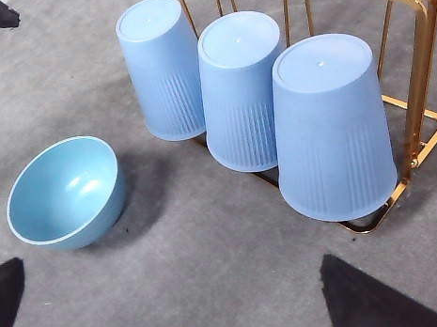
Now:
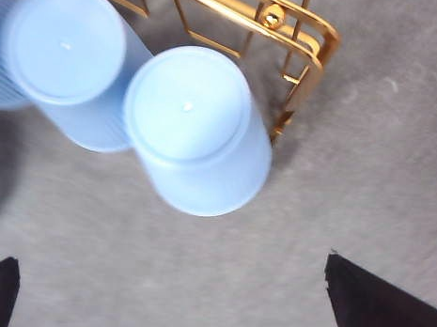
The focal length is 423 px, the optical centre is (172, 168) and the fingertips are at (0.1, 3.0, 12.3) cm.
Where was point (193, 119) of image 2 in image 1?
[325, 71]
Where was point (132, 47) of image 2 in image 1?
[281, 42]
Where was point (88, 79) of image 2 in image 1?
[248, 55]
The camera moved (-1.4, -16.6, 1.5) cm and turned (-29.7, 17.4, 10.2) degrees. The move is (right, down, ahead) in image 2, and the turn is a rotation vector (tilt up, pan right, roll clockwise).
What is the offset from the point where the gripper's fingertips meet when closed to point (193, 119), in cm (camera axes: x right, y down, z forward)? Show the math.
Match in image 1: (325, 71)
Lens distortion: small
With the camera's turn undone = (325, 71) rotated by (29.7, -17.4, -10.2) degrees = (167, -227)
Shift in y = -227 − 119 = -346 px
Pixels from centre = -227 − 168 = -395 px
Depth = (focal length × move down − pixels from centre × move ahead) / shift = (423 × (-16.6) − (-395) × 1.5) / (-346) = (-7021.8 − (-592.5)) / (-346) = -6429.3 / (-346) = 18.6 cm
Right of the camera = (x − centre x) × depth / focal length = (193 − 172) × 18.6 / 423 = 0.9 cm
Down from the camera = (y − centre y) × depth / focal length = (119 − 168) × 18.6 / 423 = -2.2 cm
From the fingertips = (right, down, depth) − fingertips = (0.9, -2.2, 18.6) − (0.1, 3.0, 12.3) = (0.8, -5.2, 6.3) cm
Is that point where the fingertips would close? no
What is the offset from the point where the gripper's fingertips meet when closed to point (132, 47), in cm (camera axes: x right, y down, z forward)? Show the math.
Match in image 1: (281, 42)
Lens distortion: small
With the camera's turn undone = (281, 42) rotated by (29.7, -17.4, -10.2) degrees = (107, -279)
Shift in y = -279 − 47 = -326 px
Pixels from centre = -279 − 168 = -447 px
Depth = (focal length × move down − pixels from centre × move ahead) / shift = (423 × (-16.6) − (-447) × 1.5) / (-326) = (-7021.8 − (-670.5)) / (-326) = -6351.3 / (-326) = 19.5 cm
Right of the camera = (x − centre x) × depth / focal length = (132 − 172) × 19.5 / 423 = -1.8 cm
Down from the camera = (y − centre y) × depth / focal length = (47 − 168) × 19.5 / 423 = -5.6 cm
From the fingertips = (right, down, depth) − fingertips = (-1.8, -5.6, 19.5) − (0.1, 3.0, 12.3) = (-1.9, -8.6, 7.2) cm
Is that point where the fingertips would close? no
